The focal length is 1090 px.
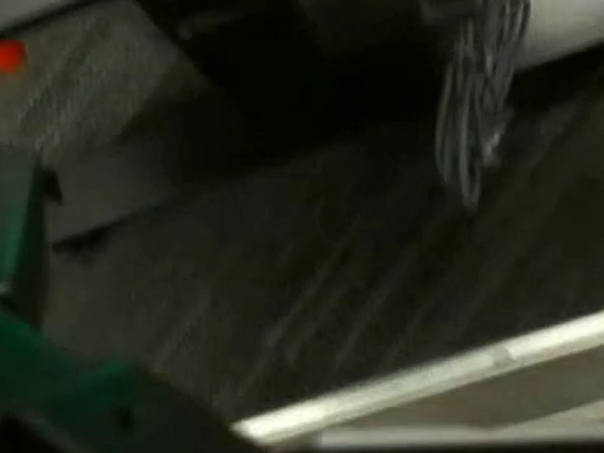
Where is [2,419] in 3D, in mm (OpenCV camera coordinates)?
(-25, 16, 88)

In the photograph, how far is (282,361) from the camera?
12.6cm

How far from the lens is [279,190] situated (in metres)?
1.107

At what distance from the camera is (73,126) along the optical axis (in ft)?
3.827

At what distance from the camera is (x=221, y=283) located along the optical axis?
0.374ft

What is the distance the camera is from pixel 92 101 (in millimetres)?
1166

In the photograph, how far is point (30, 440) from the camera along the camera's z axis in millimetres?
86

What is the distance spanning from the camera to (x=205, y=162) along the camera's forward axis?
42.85 inches

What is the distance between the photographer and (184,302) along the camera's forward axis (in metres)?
0.109

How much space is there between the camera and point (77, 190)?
111.0 centimetres
